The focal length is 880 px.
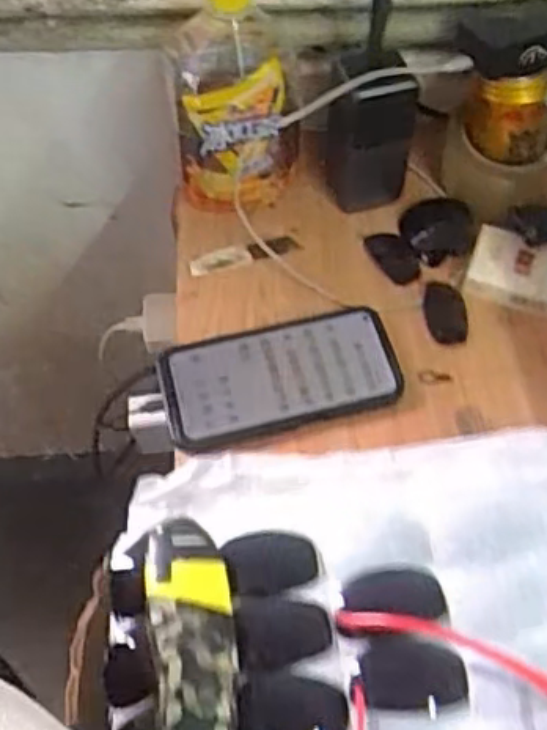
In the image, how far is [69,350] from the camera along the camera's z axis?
1098 millimetres

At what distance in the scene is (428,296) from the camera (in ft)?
2.23

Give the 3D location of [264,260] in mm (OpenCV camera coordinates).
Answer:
(-7, -84, 698)

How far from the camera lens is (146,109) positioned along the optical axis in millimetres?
749

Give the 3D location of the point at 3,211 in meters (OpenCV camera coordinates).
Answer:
(-0.264, -0.152, 0.874)

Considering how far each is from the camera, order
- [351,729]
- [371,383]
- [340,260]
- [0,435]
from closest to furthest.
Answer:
[351,729], [371,383], [340,260], [0,435]

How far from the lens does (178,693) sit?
1.339ft

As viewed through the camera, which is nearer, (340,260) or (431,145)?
(340,260)

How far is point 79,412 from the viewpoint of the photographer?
122.2 centimetres

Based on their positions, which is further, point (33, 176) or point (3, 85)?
point (33, 176)

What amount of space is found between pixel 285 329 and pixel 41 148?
1.024 ft

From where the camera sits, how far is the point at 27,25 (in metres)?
0.65

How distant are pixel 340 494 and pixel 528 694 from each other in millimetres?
130

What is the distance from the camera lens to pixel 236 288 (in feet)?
2.28

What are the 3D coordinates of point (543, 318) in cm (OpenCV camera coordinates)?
(20.6, -3.6, 66.3)

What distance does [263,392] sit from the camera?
0.62m

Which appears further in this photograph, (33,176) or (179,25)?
(33,176)

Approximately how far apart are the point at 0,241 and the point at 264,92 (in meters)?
0.42

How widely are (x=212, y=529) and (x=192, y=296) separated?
25.6cm

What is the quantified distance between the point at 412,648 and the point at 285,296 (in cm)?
32.2

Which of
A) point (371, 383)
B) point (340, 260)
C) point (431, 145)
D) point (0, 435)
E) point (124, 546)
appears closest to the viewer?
point (124, 546)

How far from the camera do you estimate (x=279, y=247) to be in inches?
27.40

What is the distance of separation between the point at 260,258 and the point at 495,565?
0.33 m
